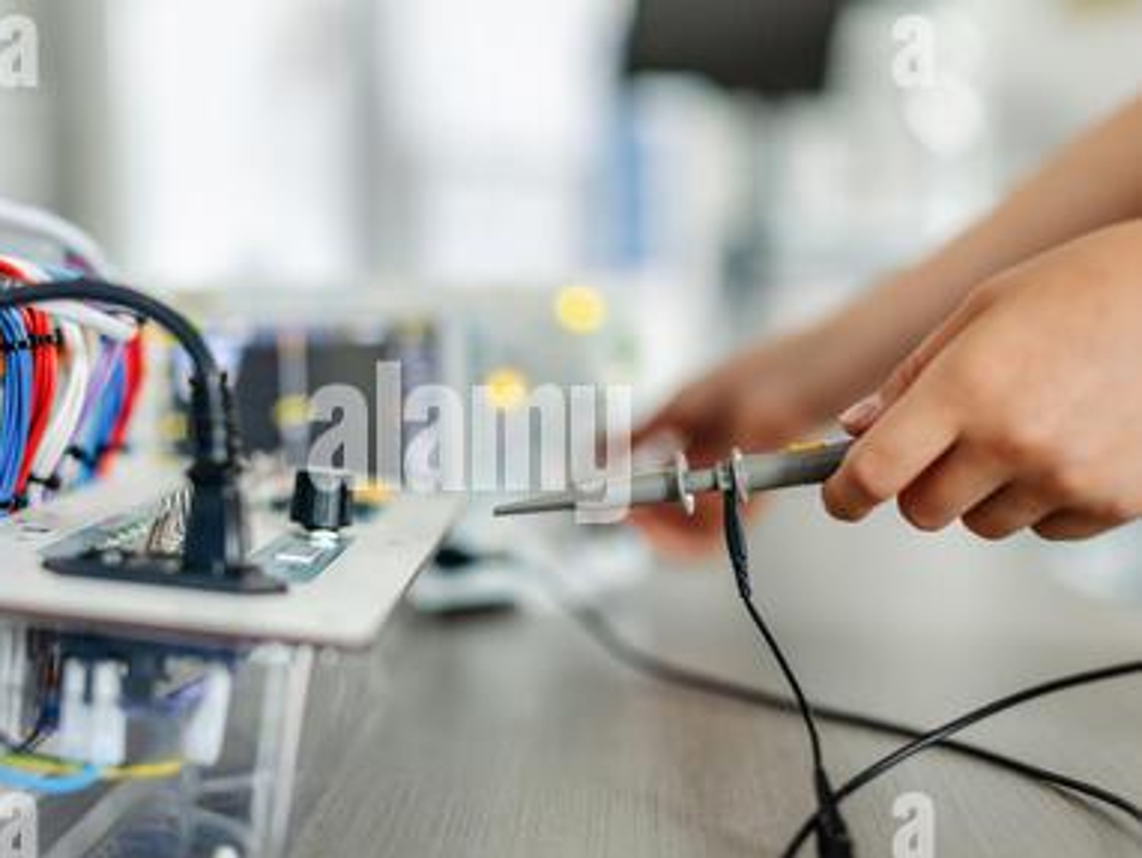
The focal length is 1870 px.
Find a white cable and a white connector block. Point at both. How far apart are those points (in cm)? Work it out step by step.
White cable: pixel (70, 384), depth ~ 66.2 cm
White connector block: pixel (94, 715), depth ~ 55.6 cm
Gap in the image plane ~ 10.8 cm
Depth gap = 66.2 - 55.6 = 10.6 cm
Straight-line distance = sqrt(gap in the image plane**2 + depth gap**2) = sqrt(10.8**2 + 10.6**2) = 15.1 cm
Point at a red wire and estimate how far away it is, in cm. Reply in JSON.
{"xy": [40, 363], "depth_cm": 64.8}
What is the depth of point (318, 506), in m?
0.65
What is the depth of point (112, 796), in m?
0.59
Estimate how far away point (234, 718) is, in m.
0.55
